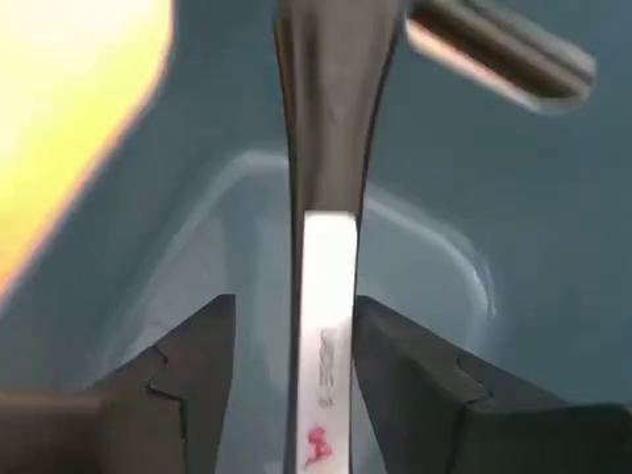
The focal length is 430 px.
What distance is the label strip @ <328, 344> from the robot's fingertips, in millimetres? Around 15 millimetres to the label strip @ <328, 344>.
